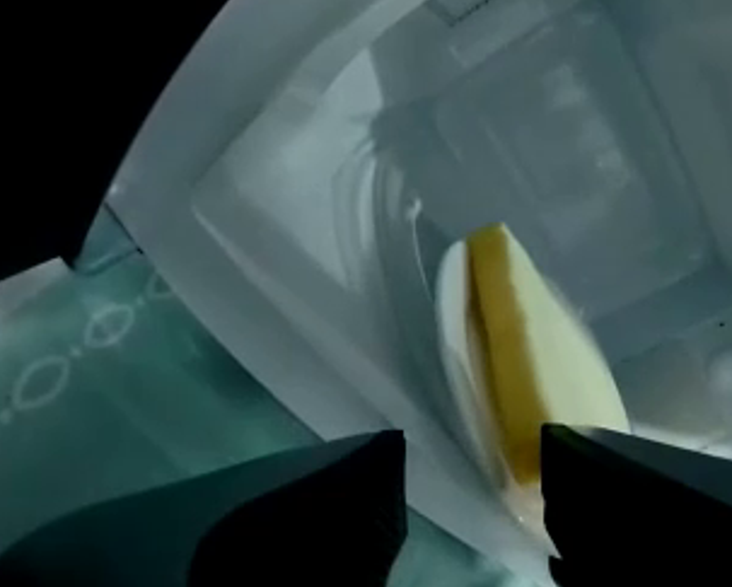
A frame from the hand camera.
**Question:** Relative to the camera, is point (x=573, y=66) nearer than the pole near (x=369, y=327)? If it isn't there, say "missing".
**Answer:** missing

**Question:** Give a pixel on the food, and its distance along the optical axis in meters. If it isn't there, say "missing".
**Answer:** (x=523, y=349), 0.110 metres

